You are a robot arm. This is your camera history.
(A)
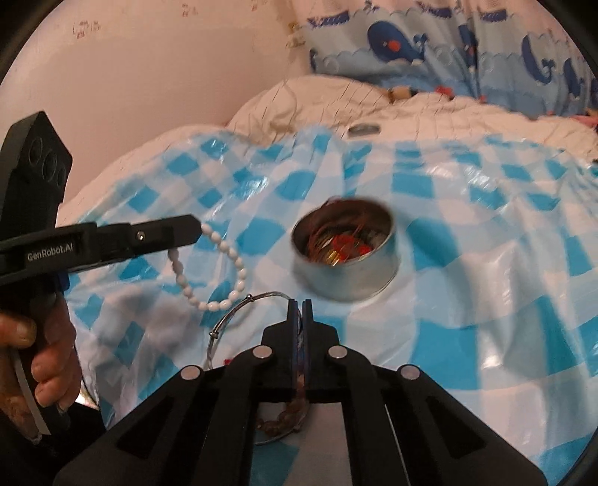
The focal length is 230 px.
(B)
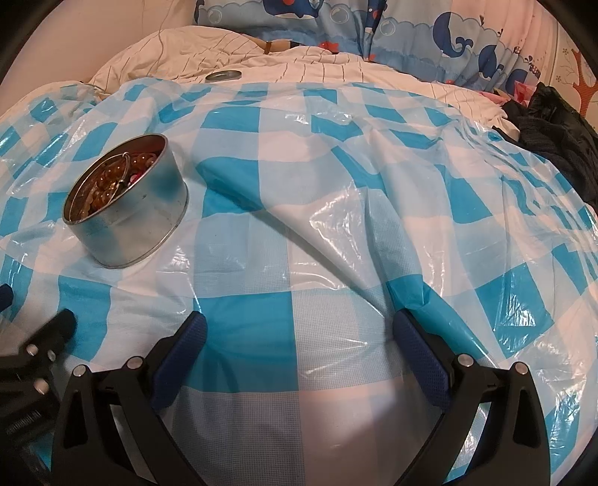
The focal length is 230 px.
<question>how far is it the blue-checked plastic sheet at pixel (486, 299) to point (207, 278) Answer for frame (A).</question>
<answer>12.1 inches</answer>
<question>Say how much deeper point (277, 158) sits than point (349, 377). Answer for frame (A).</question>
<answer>18.2 inches</answer>
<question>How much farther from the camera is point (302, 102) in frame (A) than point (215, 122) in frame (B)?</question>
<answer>23.0 inches</answer>
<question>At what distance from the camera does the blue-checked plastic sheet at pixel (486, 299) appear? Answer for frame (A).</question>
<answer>5.0 inches</answer>
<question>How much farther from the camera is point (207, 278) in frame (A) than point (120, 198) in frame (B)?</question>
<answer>7.5 inches</answer>
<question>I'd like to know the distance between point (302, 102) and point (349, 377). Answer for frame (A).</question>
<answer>36.9 inches</answer>
